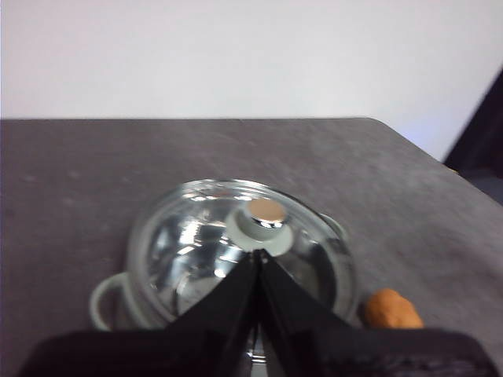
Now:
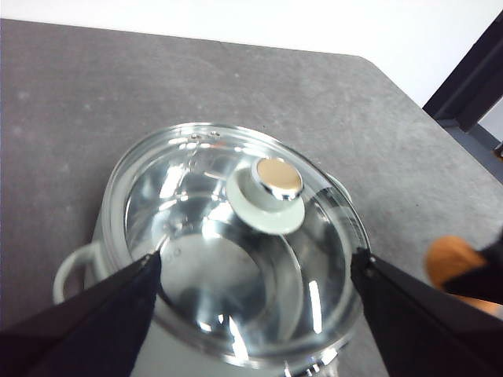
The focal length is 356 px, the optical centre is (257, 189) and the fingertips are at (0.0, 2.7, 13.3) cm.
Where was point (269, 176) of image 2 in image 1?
[259, 211]
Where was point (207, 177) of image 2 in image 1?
[217, 226]
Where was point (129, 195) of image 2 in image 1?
[152, 241]
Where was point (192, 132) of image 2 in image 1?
[201, 188]
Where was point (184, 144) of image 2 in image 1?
[195, 198]
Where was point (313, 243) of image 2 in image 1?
[305, 262]
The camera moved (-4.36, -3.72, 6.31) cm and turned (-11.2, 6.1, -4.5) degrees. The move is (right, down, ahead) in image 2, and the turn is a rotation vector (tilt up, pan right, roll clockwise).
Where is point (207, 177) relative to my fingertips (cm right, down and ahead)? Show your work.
Same point in image 1: (217, 226)
Lens distortion: small
Corrected for the turn = (217, 226) rotated by (11.2, -6.1, 4.5) degrees = (178, 151)
Disparity in x = 178 - 207 = -29 px
Pixels from centre = 178 - 257 = -79 px
Depth = (focal length × move right - pixels from centre × move ahead) / disparity = (356 × (-4.36) - (-79) × 6.31) / (-29) = (-1552.16 - (-498.49)) / (-29) = -1053.67 / (-29) = 36.3 cm
Right of the camera = (x - centre x) × depth / focal length = (207 - 257) × 36.3 / 356 = -5.1 cm
Down from the camera = (y - centre y) × depth / focal length = (177 - 189) × 36.3 / 356 = -1.2 cm
From the fingertips = (right, down, depth) - fingertips = (-5.1, -1.2, 36.3) - (0.0, 2.7, 13.3) = (-5.1, -3.9, 23.0) cm
Would closing now pinch that exact spot? no
